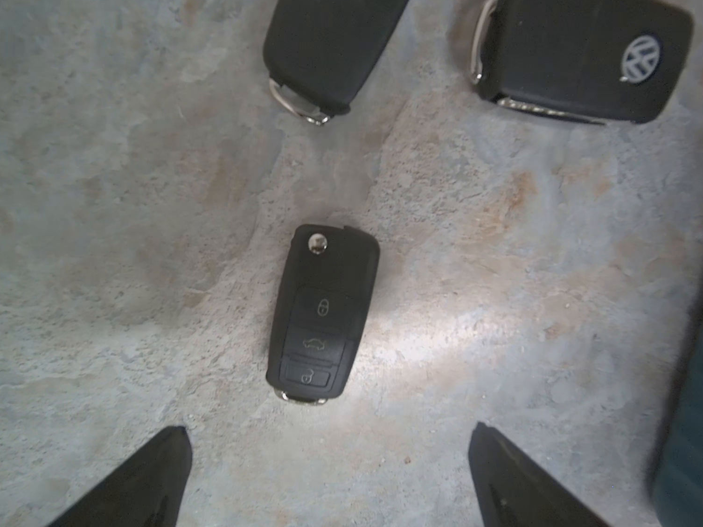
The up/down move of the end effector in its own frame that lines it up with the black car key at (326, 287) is 3 centimeters up.
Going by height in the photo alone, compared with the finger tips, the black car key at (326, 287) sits higher.
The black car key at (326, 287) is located 4 centimeters from the end effector's fingertips.
